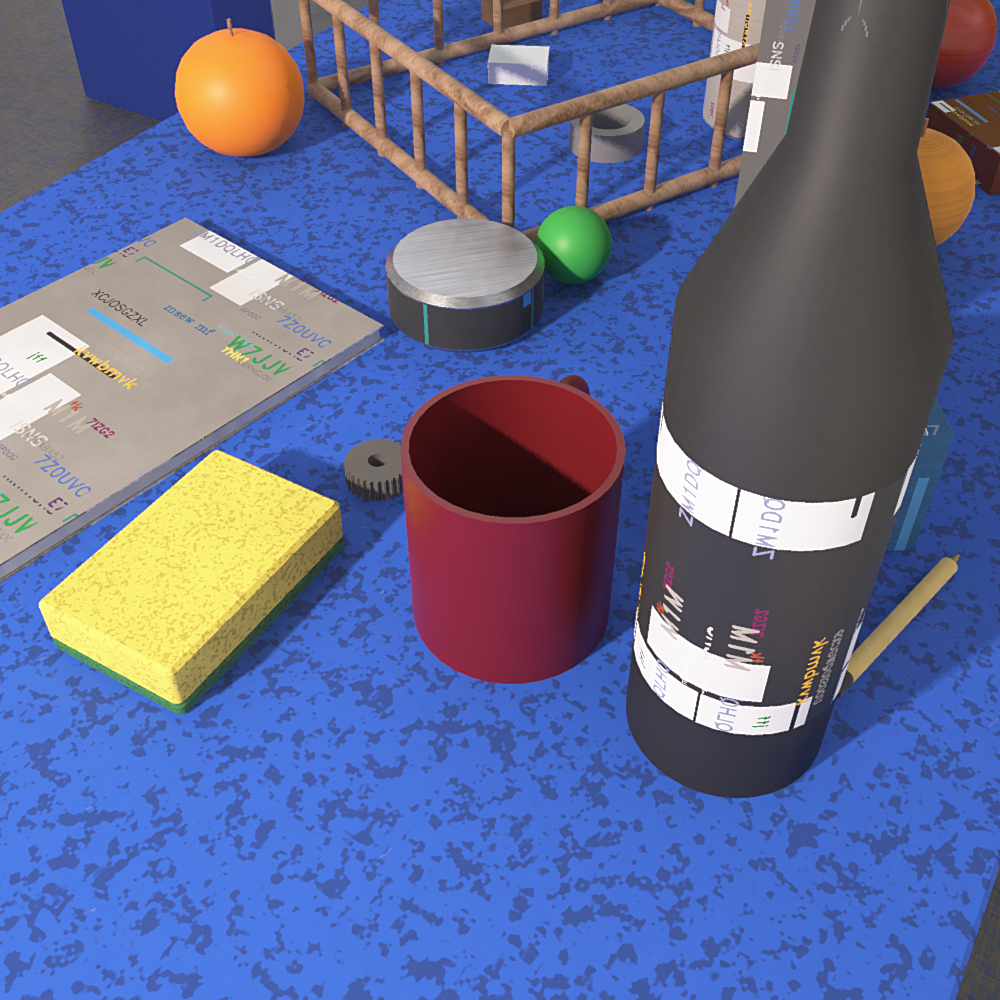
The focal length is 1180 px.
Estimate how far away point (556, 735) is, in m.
0.449
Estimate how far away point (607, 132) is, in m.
0.761
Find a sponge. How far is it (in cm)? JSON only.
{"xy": [194, 579], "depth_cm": 46.9}
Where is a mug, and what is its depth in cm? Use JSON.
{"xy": [517, 567], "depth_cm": 41.9}
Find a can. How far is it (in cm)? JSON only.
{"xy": [465, 285], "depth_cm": 60.6}
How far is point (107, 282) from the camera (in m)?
0.653
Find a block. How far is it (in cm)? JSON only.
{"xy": [518, 65], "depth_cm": 84.5}
